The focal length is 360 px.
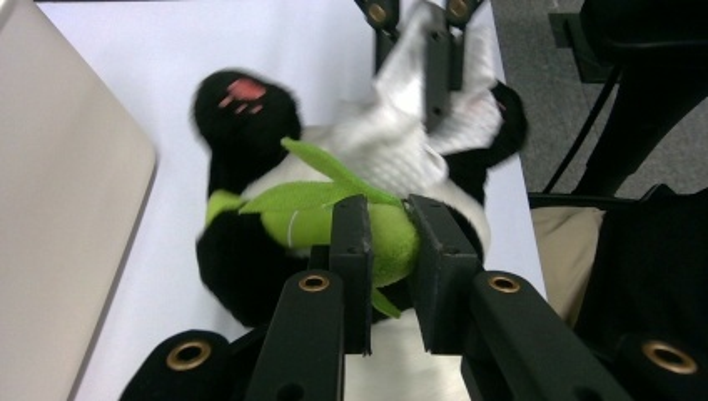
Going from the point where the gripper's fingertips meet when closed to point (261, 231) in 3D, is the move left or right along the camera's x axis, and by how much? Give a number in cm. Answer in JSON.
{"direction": "left", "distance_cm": 3.9}

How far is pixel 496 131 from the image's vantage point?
14.6 cm

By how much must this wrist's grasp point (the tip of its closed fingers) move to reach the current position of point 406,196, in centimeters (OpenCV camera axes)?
(0.8, -0.9, 0.5)

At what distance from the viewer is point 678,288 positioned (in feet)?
0.980

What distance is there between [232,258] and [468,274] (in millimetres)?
74

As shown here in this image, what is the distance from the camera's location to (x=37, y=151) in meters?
0.184

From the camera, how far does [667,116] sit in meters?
0.380

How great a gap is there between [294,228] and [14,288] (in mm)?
169

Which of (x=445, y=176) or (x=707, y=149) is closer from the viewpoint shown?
(x=445, y=176)

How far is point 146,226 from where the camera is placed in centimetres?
27.4

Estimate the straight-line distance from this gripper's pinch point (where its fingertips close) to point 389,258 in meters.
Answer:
0.026

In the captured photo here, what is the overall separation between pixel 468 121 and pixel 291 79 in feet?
0.744

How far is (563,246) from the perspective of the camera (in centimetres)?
35.8

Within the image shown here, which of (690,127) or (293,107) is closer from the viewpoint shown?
(293,107)

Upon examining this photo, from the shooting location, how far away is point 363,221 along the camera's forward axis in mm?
87

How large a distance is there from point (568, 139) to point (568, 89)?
0.197 metres

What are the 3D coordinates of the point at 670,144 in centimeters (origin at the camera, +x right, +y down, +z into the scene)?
(91.0, -16.2, 103.5)

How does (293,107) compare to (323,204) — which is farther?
(293,107)

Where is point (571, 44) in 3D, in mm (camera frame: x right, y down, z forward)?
(745, -535, 1230)

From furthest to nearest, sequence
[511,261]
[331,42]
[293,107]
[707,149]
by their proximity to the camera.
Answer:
[707,149], [331,42], [511,261], [293,107]

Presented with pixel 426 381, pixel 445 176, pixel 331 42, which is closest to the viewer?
pixel 445 176

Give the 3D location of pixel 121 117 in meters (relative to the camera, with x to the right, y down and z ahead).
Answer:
(-0.160, -0.057, 0.247)

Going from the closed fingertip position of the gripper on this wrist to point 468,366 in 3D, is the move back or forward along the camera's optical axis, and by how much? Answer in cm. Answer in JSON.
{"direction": "back", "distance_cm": 3.9}

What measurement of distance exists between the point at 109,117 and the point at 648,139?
0.533 m

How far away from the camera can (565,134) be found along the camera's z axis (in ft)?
3.547

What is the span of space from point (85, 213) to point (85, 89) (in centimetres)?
7.4

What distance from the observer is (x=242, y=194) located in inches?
5.90
